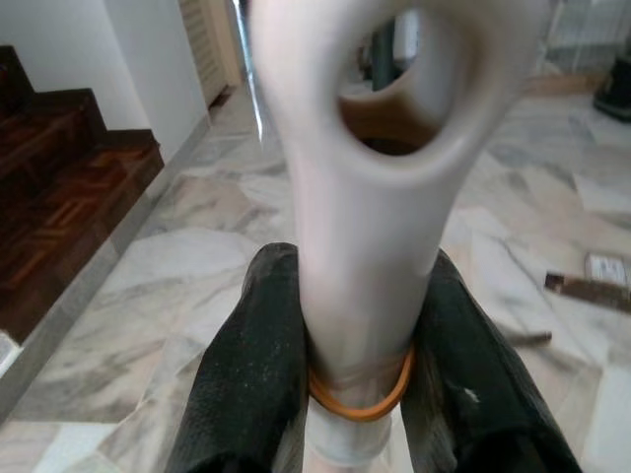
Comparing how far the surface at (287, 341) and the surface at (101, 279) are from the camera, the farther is the surface at (101, 279).
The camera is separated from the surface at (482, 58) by 65 millimetres.
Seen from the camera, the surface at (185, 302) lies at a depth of 1111 millimetres.
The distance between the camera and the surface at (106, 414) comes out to 878 millimetres.
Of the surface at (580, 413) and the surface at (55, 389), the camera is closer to the surface at (580, 413).
